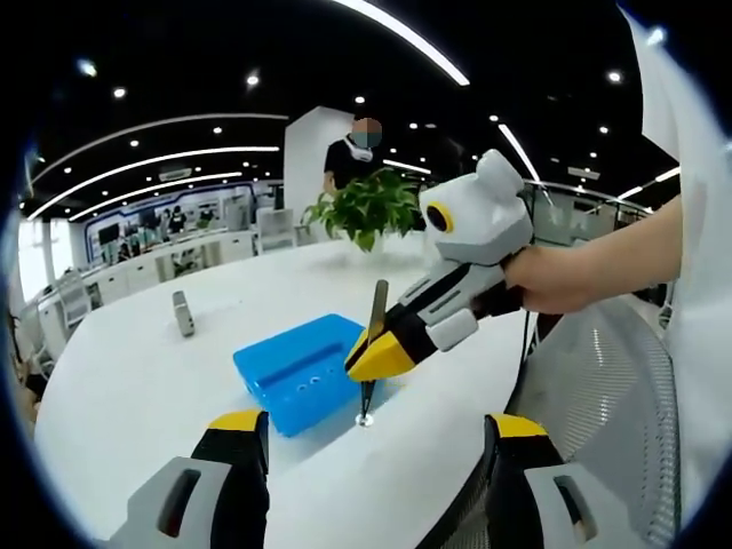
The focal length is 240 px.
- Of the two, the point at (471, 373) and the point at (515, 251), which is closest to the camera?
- The point at (515, 251) is in front.
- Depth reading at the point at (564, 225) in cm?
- That's 403.7 centimetres.
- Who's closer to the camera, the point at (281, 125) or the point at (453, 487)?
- The point at (453, 487) is closer.
